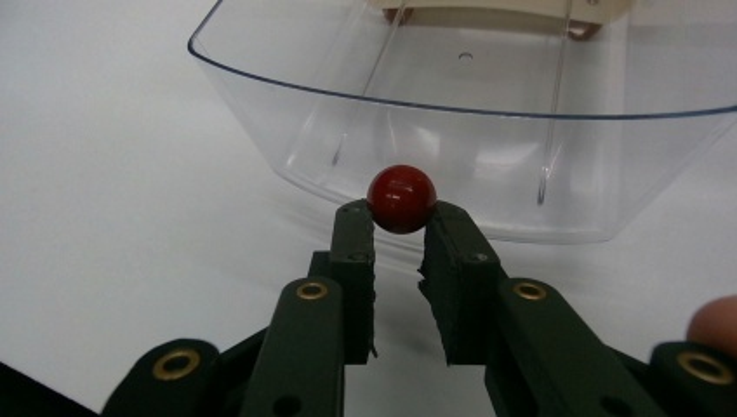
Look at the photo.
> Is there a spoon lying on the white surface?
No, there is no spoon on the white surface.
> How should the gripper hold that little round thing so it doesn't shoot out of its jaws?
Gently, centred between both jaws
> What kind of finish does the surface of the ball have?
Smooth and glossy
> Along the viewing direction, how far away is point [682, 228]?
Somewhere near 0.129 metres.
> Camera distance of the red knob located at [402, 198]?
The depth is 0.095 metres.
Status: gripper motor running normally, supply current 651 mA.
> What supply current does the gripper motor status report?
The reported supply current is 651 mA.
